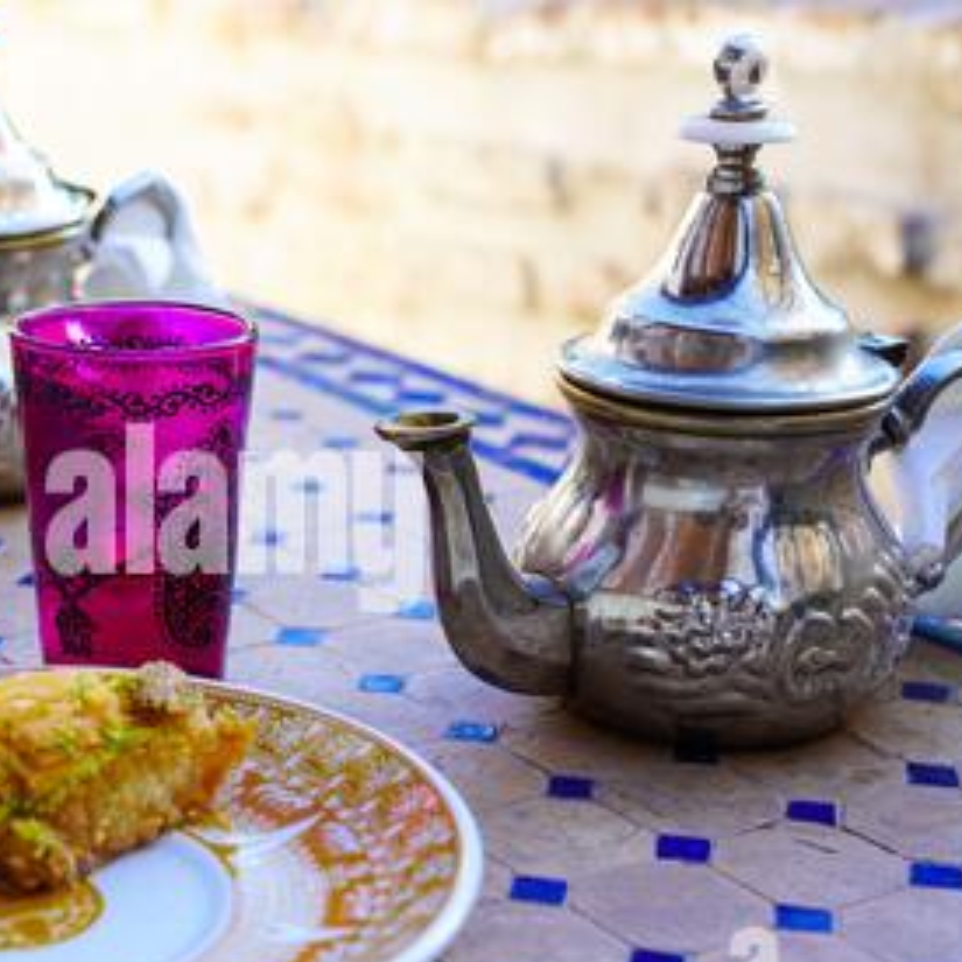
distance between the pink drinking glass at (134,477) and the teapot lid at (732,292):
14.6 centimetres
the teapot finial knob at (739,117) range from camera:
70.0 centimetres
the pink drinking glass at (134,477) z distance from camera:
72.3 centimetres
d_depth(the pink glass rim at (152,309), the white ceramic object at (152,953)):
13.8 centimetres
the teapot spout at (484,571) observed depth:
70.6 centimetres
